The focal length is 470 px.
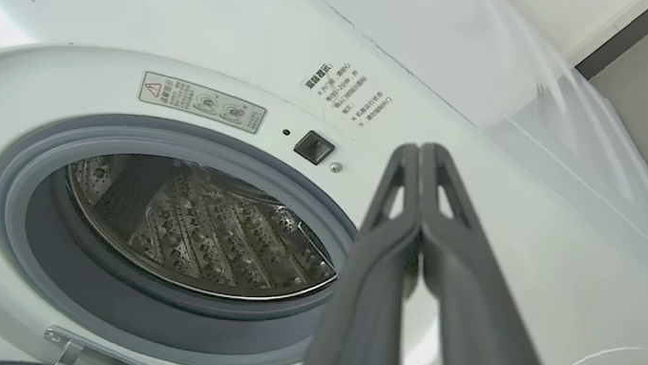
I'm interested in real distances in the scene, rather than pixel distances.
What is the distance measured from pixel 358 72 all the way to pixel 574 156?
25.5 cm

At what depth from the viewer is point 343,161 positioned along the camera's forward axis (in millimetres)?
356

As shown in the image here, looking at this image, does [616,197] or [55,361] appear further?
[55,361]

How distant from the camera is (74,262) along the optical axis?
1.834 ft

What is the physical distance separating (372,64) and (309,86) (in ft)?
0.140

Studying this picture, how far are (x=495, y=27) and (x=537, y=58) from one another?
11.4 cm

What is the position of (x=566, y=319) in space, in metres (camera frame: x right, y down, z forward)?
(0.220, 0.127, 0.411)

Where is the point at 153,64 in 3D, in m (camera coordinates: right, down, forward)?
(-0.111, -0.079, 0.329)

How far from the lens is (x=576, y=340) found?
0.430 metres

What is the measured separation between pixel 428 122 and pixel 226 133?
0.149 m

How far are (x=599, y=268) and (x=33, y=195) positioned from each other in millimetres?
487

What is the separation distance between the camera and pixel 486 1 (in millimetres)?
593

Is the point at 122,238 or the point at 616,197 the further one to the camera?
the point at 122,238

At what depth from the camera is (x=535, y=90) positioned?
470mm

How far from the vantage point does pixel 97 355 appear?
598 millimetres

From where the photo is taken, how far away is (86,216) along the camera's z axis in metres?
0.588

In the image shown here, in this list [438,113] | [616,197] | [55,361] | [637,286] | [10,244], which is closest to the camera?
[438,113]

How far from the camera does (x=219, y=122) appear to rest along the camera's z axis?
354 millimetres

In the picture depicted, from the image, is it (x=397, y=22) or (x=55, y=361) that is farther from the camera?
(x=55, y=361)

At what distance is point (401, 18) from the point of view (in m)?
0.325

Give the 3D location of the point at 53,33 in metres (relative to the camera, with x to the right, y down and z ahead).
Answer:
(-0.161, -0.090, 0.307)

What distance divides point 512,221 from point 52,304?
475mm

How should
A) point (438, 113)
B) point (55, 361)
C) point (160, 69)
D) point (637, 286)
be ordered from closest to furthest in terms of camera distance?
point (438, 113)
point (160, 69)
point (637, 286)
point (55, 361)
